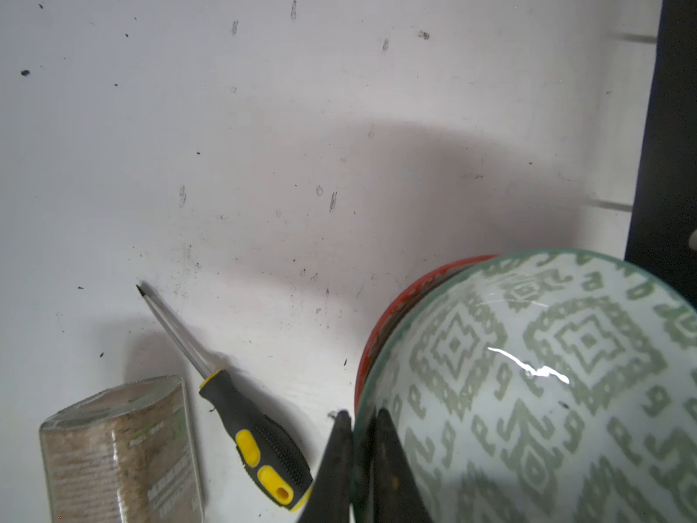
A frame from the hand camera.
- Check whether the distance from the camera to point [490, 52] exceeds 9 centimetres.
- yep
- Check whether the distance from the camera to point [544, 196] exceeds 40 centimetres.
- nope
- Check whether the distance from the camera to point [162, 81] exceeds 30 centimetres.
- nope
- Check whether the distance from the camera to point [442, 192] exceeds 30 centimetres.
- nope
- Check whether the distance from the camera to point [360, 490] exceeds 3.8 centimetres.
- yep
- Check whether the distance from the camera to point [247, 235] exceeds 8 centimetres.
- yep
